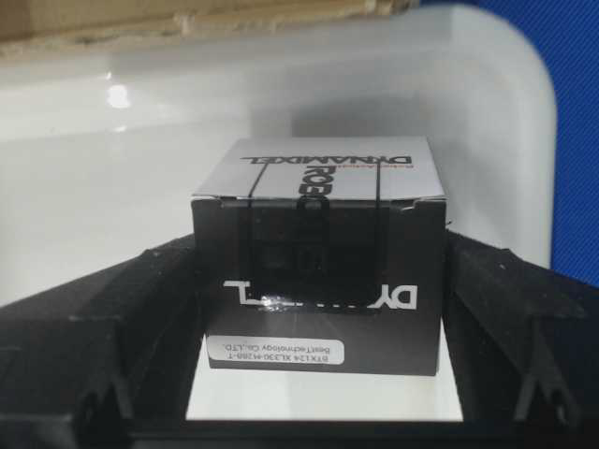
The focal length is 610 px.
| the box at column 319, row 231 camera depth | 13.7 centimetres |
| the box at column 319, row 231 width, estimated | 5.6 centimetres |
